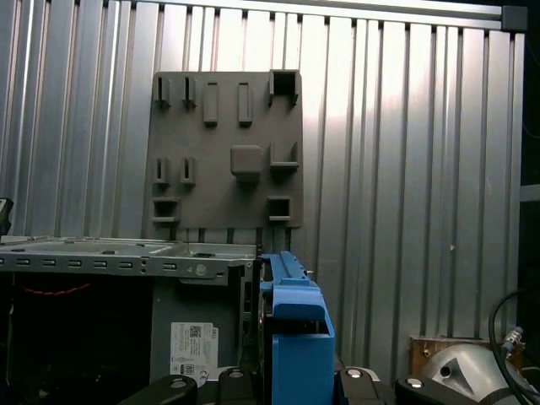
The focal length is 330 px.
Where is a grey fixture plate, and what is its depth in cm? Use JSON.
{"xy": [224, 164], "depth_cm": 45.8}
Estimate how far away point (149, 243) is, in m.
0.41
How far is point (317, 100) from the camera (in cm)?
47.4
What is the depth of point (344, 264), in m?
0.47
